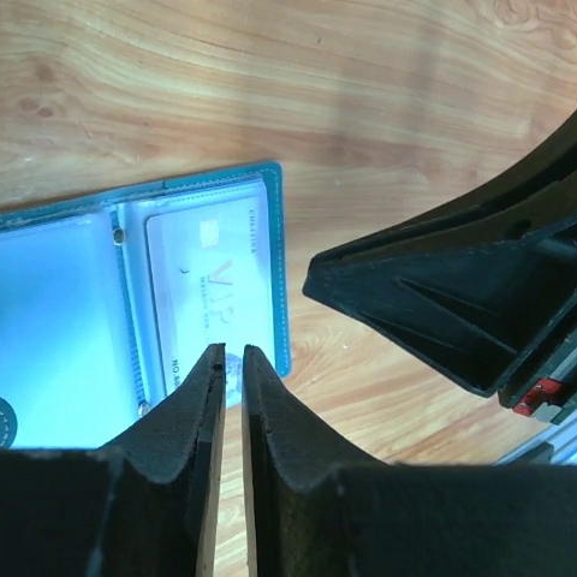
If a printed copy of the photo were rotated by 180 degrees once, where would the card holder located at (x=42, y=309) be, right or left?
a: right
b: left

a

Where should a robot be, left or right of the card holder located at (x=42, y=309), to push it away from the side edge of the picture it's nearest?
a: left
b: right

a

